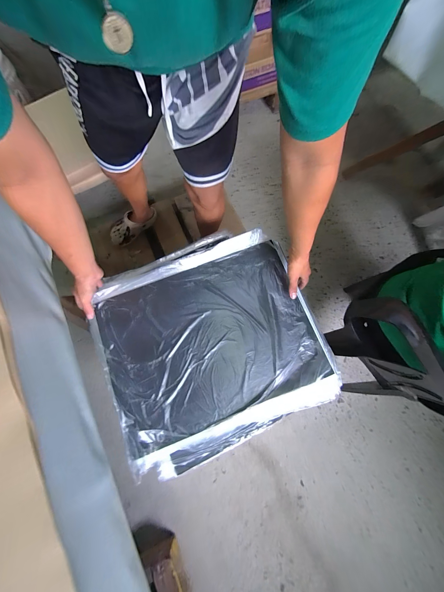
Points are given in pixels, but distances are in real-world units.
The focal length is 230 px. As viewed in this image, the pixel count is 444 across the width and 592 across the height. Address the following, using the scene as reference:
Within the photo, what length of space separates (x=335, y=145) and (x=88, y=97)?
47.6 centimetres

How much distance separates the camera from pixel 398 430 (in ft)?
3.337

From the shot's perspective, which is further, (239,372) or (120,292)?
(120,292)

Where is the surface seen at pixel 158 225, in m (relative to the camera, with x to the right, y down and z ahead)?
(-0.298, -0.334, 1.068)

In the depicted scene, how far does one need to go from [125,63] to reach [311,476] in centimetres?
135.3

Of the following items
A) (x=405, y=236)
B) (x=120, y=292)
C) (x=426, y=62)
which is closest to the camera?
(x=120, y=292)

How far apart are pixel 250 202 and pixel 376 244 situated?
0.743 m

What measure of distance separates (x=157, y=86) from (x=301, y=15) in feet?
1.203

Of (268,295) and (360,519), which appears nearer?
(268,295)

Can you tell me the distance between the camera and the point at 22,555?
0.364m

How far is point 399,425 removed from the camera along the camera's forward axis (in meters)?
1.022

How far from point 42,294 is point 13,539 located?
16.52 inches

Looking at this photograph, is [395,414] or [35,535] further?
[395,414]

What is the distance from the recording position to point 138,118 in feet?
1.502

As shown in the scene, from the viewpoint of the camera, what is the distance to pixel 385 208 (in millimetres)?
1323

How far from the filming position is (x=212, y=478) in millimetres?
985

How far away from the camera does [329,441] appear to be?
101.4cm

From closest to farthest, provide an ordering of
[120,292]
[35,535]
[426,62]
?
[35,535] → [120,292] → [426,62]

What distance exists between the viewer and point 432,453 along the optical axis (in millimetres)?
984

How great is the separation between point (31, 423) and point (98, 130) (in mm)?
570

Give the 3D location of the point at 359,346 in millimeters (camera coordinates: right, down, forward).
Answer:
(444, 162, 732)

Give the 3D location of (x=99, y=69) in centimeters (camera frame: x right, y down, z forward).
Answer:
(-21.4, -39.5, 39.5)

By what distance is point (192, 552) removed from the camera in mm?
915
